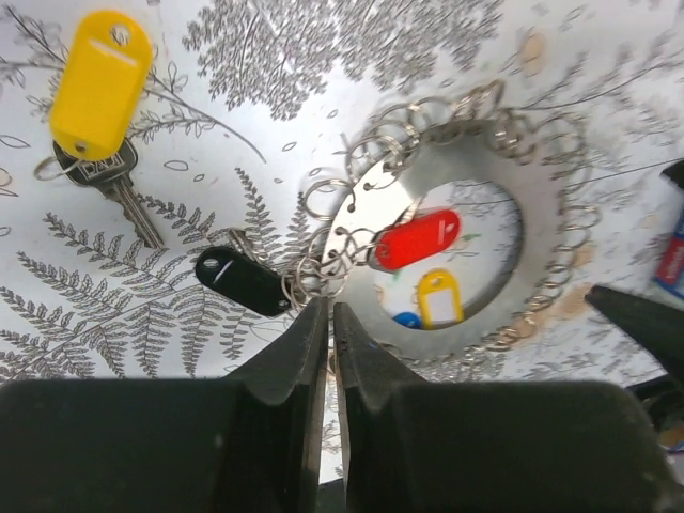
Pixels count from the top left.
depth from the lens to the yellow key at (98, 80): 133 millimeters
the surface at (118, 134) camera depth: 142 millimeters
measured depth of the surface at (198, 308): 192 millimeters
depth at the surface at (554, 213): 228 millimeters
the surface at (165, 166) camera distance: 157 millimeters
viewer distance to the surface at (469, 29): 164 millimeters
